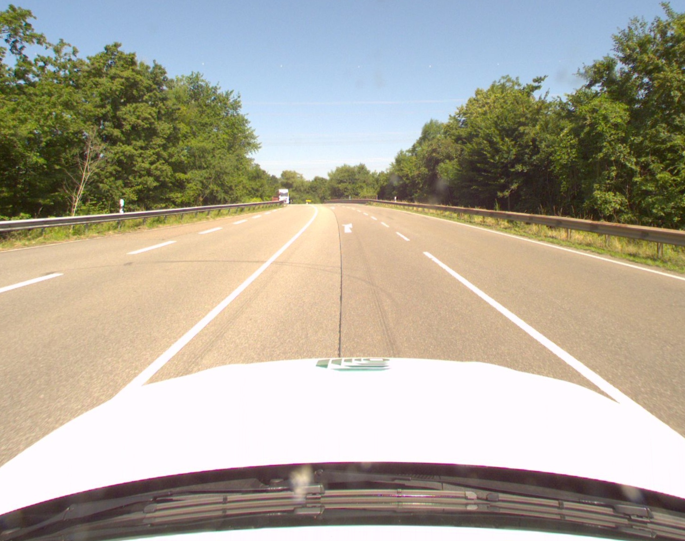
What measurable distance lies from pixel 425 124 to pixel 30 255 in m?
54.8

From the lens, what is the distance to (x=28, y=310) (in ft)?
20.6

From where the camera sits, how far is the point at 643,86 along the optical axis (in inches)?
745

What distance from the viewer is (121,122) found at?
116 ft

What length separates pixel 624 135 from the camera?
55.7 feet

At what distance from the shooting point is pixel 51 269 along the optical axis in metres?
9.49

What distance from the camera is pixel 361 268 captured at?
29.8 ft

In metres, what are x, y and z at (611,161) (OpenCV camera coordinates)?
(11.26, -4.47, 18.34)

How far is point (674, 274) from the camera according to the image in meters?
7.96

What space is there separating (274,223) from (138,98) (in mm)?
20779

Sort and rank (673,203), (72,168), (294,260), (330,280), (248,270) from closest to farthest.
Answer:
1. (330,280)
2. (248,270)
3. (294,260)
4. (673,203)
5. (72,168)

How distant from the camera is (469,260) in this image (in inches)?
391

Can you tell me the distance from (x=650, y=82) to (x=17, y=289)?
2137 cm

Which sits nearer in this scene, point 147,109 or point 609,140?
point 609,140

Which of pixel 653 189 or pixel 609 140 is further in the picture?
pixel 609 140

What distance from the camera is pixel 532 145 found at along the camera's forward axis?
26425 millimetres

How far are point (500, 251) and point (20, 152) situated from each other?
83.5 feet

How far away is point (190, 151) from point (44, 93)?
16673 millimetres

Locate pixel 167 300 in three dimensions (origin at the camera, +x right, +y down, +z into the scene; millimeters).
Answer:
(-2501, 385, 6684)

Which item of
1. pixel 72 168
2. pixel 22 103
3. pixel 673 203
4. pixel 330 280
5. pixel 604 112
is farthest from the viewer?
pixel 72 168

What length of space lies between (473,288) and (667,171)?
14.4m

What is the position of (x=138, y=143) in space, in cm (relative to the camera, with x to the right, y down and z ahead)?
(-1608, -981, 3460)

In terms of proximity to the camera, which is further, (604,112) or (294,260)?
(604,112)
